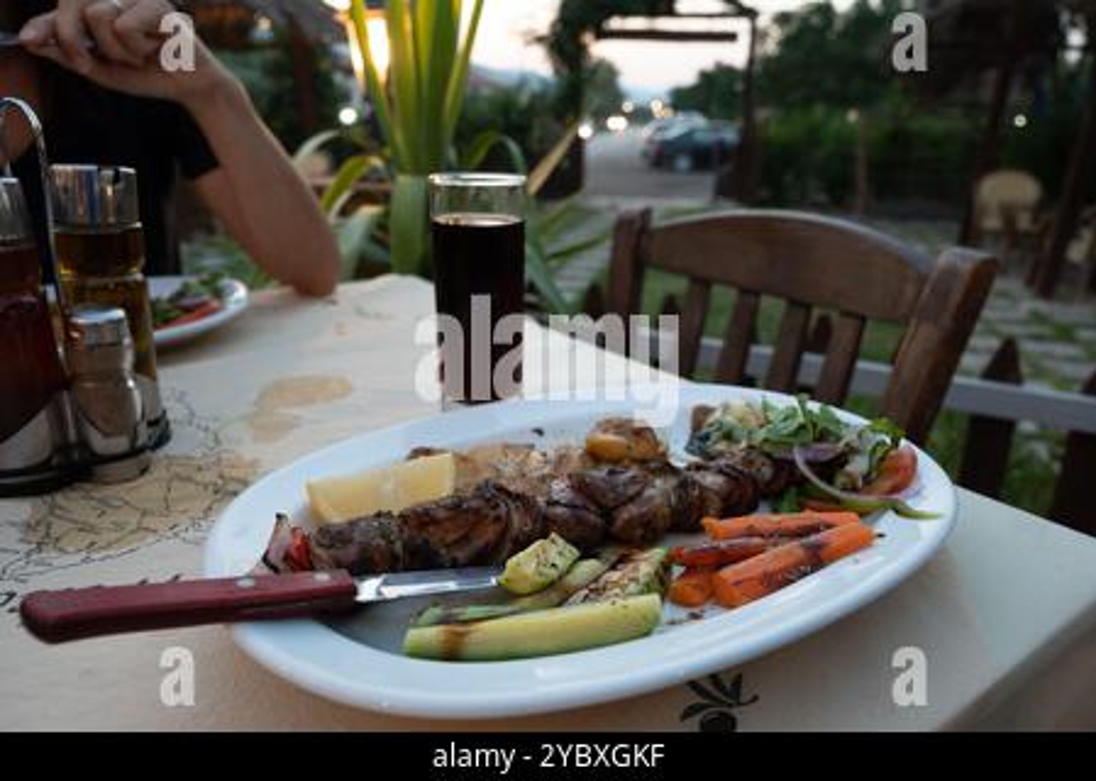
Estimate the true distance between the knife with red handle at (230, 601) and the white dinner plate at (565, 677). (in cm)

About 14.1 cm.

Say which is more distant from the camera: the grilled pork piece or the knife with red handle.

The grilled pork piece.

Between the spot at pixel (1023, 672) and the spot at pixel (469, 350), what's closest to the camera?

The spot at pixel (1023, 672).

